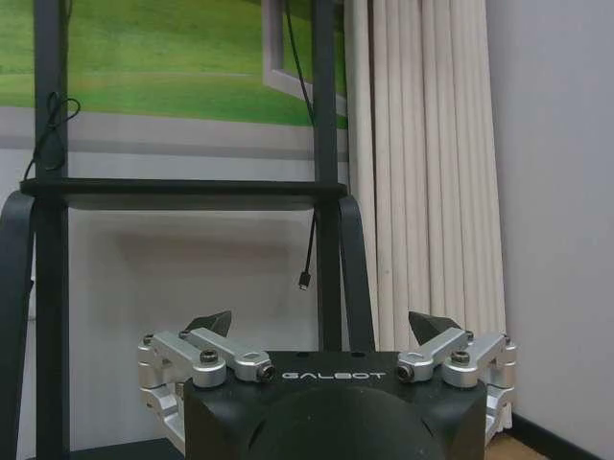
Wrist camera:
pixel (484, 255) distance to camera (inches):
35.6
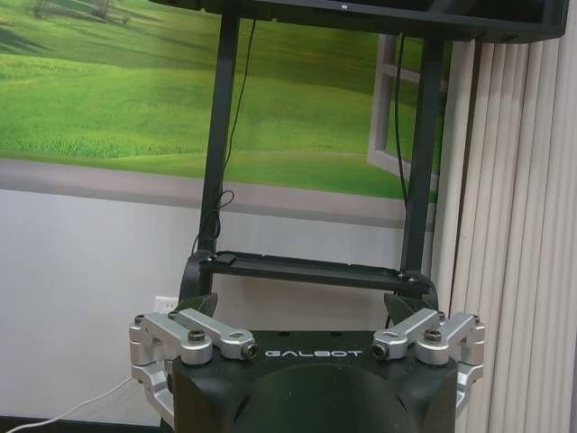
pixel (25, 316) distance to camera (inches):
38.8
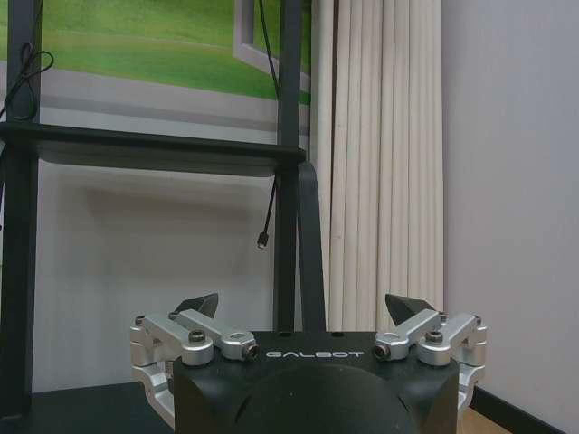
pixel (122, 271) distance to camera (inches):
32.2
